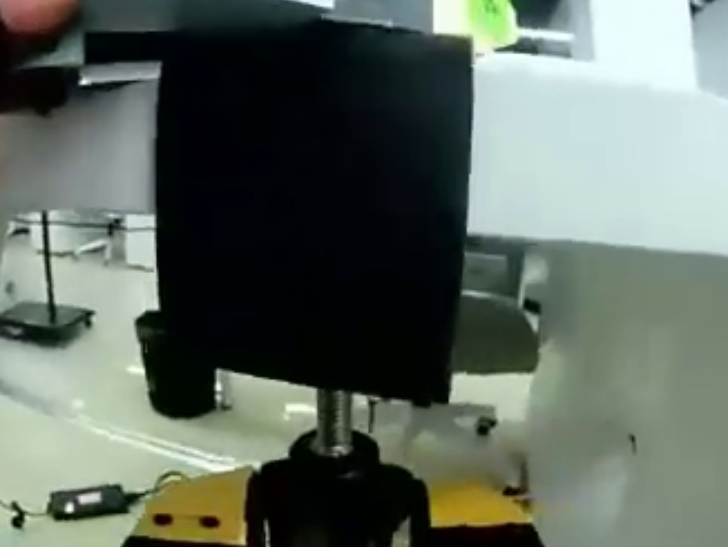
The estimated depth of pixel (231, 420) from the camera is one hundred thirty-nine centimetres.
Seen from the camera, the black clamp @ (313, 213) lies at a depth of seven centimetres.
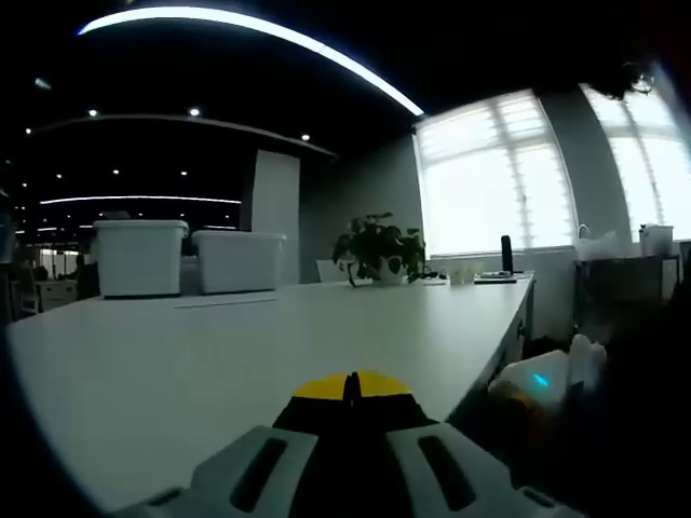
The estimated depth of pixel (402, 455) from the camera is five centimetres.
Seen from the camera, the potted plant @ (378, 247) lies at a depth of ninety-two centimetres.
